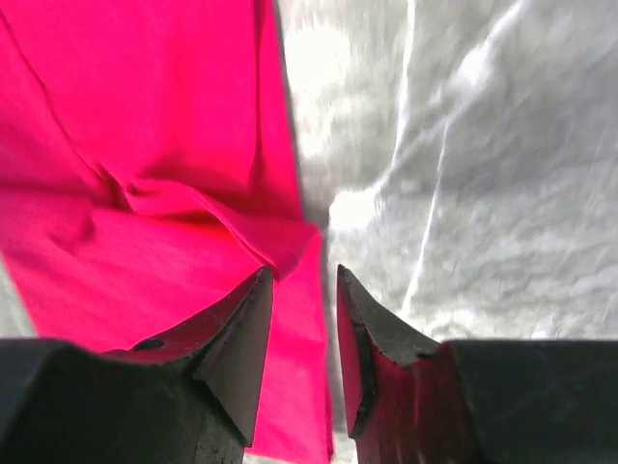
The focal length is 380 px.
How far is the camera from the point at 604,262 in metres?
0.17

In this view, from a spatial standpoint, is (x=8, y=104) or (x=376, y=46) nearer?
(x=376, y=46)

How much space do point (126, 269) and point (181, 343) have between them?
0.582ft

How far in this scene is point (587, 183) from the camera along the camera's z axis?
15.8cm

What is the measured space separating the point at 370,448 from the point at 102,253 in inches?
8.06

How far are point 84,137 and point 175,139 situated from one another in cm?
5.4

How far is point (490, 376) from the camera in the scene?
0.03 m

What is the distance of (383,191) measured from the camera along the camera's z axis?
0.597 feet

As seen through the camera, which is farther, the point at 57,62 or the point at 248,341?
the point at 57,62

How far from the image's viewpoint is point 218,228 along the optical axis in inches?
7.92

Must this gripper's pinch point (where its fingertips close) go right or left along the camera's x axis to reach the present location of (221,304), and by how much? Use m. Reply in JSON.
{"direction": "left", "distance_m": 0.021}

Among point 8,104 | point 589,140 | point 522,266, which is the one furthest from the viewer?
point 8,104

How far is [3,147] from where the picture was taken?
21.7 cm

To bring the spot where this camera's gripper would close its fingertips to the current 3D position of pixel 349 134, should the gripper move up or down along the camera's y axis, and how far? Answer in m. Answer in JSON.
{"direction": "up", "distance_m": 0.062}

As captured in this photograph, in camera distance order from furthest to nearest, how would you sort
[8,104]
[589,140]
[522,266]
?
[8,104]
[522,266]
[589,140]

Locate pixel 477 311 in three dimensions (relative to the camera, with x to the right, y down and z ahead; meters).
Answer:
(0.084, 0.043, 0.197)

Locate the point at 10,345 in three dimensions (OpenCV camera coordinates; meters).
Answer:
(-0.028, 0.010, 0.034)

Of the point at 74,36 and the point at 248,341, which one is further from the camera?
the point at 74,36

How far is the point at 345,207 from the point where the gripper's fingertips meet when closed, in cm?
5.5

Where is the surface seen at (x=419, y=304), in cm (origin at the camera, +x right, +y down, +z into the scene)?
(5.5, 4.0, 20.4)

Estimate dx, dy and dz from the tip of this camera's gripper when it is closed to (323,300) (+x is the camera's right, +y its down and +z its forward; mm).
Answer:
(9, 22, 70)

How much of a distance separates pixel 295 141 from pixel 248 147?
0.075 feet

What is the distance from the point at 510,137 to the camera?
15.8 centimetres

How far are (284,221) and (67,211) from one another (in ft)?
0.43

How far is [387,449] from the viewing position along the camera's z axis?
63 millimetres

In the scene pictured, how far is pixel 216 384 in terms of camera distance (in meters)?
0.07

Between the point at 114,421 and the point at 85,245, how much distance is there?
0.21 m
